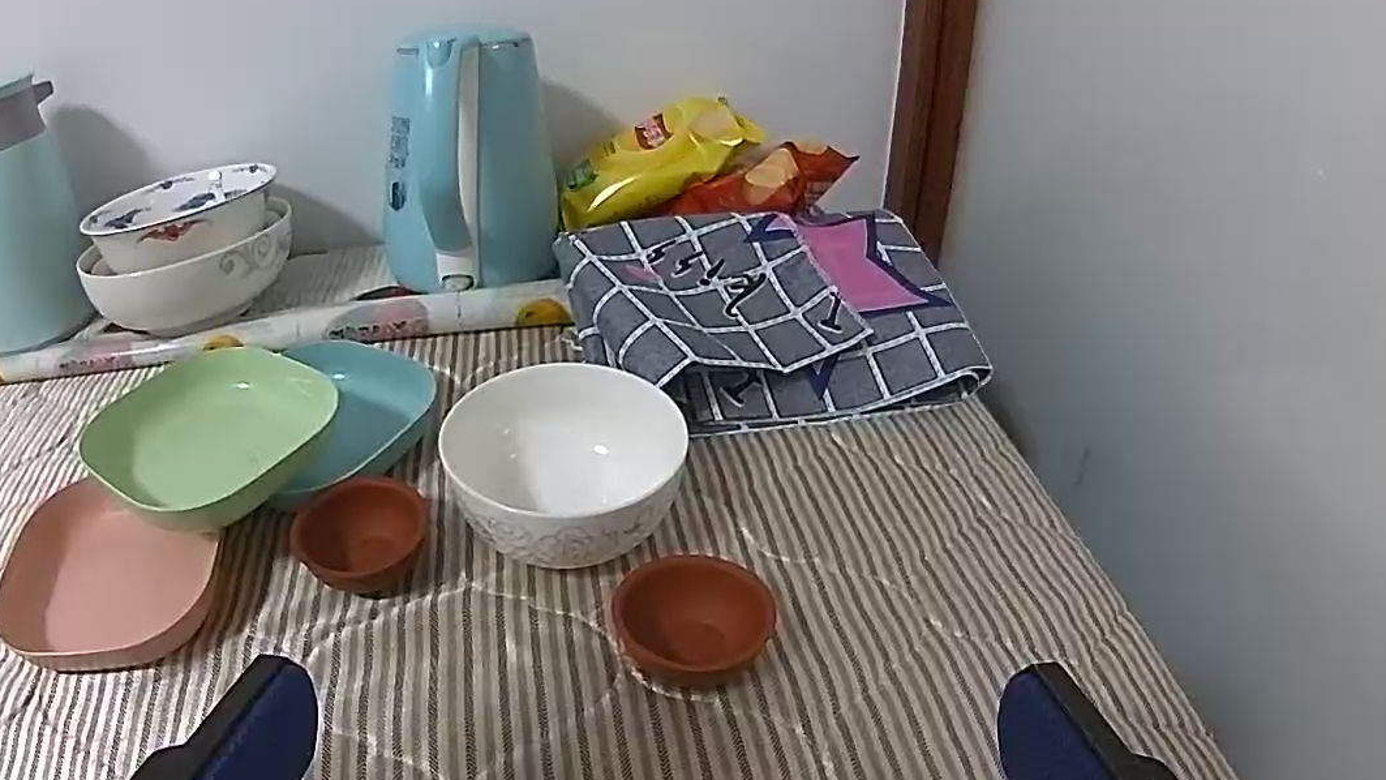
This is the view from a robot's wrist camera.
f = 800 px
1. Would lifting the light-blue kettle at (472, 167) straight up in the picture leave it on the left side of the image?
yes
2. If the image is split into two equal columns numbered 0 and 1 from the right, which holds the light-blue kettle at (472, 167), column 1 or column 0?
column 1
